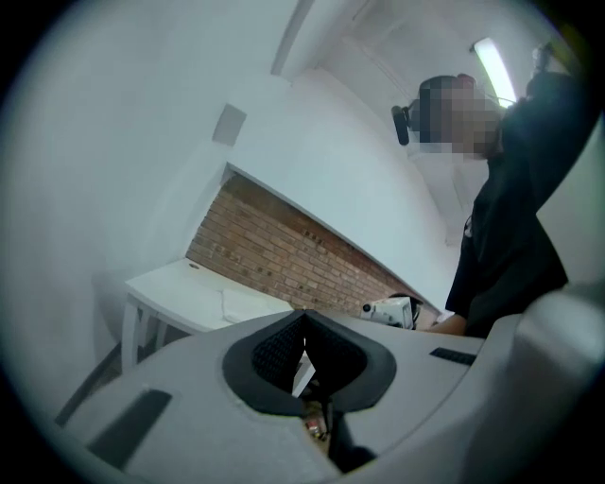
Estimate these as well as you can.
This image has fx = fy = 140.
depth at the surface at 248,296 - 75.8 cm
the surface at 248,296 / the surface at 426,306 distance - 330.7 cm
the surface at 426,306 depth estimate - 215.8 cm
